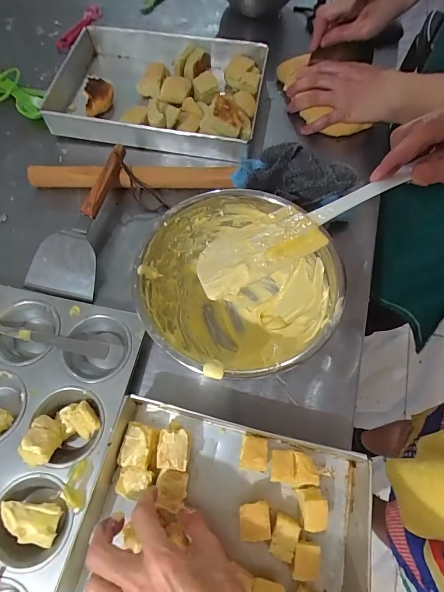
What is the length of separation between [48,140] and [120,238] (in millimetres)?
213

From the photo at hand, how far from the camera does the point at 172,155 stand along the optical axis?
20.64 inches

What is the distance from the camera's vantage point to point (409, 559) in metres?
0.527

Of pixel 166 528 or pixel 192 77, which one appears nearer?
pixel 166 528

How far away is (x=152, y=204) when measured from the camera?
1.599 feet

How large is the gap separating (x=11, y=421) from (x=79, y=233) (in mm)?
221

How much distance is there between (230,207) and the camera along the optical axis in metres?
0.377

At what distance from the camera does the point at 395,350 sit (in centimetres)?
114.9

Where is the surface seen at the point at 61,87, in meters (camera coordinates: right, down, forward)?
(-0.242, -0.314, 0.529)

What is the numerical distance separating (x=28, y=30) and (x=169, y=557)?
83.6 centimetres

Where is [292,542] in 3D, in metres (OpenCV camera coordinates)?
(0.061, 0.215, 0.307)

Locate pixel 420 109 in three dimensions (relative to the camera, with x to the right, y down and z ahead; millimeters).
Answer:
(243, -228, 429)

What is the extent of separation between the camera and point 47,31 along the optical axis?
2.114 ft

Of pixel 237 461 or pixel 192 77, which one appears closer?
pixel 237 461

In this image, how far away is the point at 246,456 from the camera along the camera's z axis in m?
0.331

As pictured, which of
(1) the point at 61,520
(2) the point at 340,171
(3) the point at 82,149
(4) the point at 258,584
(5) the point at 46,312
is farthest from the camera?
(3) the point at 82,149

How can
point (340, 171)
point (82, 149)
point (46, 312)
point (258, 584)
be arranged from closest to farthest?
1. point (258, 584)
2. point (46, 312)
3. point (340, 171)
4. point (82, 149)

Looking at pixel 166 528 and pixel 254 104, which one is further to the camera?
pixel 254 104

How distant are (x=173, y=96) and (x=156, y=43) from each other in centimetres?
12.4

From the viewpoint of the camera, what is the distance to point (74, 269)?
419mm

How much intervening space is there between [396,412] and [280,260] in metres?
1.080

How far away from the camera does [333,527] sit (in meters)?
0.330
